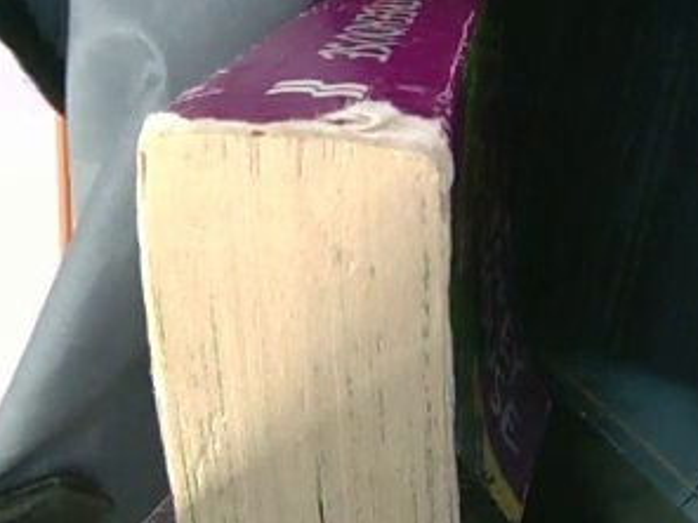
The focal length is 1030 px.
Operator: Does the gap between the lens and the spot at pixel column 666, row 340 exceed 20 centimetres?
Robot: yes
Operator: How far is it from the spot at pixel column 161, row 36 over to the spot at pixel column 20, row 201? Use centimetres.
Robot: Just about 63.9 centimetres.
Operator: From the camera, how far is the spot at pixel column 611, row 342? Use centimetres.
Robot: Looks like 31.9 centimetres.
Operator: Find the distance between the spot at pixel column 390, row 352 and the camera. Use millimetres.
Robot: About 82 millimetres.
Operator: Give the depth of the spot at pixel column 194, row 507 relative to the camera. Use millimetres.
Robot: Roughly 89 millimetres from the viewpoint.
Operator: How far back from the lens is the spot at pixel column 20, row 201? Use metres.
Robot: Somewhere near 0.758 metres.
